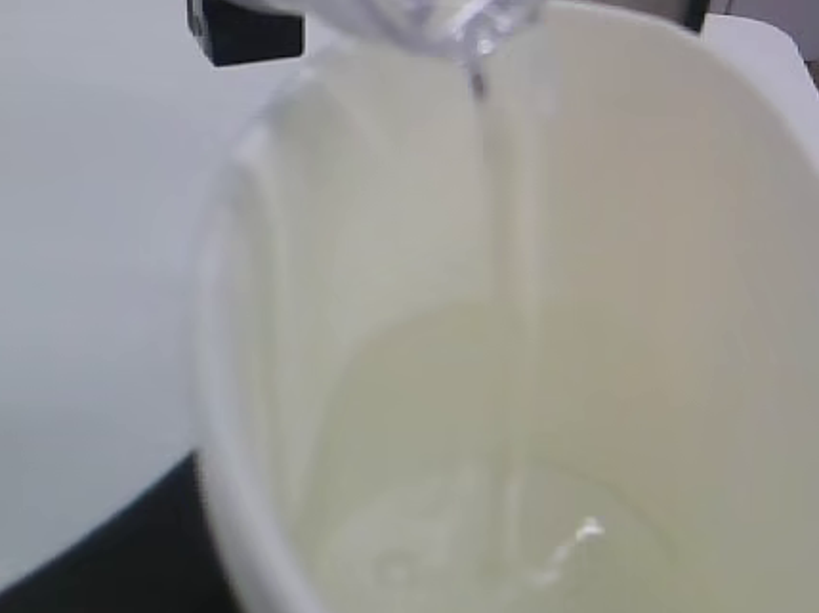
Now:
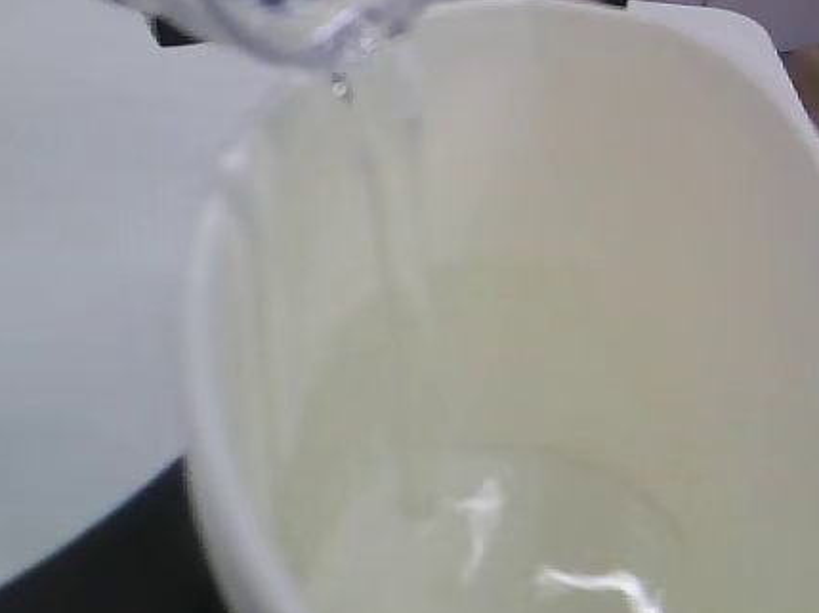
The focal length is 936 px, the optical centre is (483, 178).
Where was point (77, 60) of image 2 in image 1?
[113, 60]
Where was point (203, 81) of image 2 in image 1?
[236, 83]
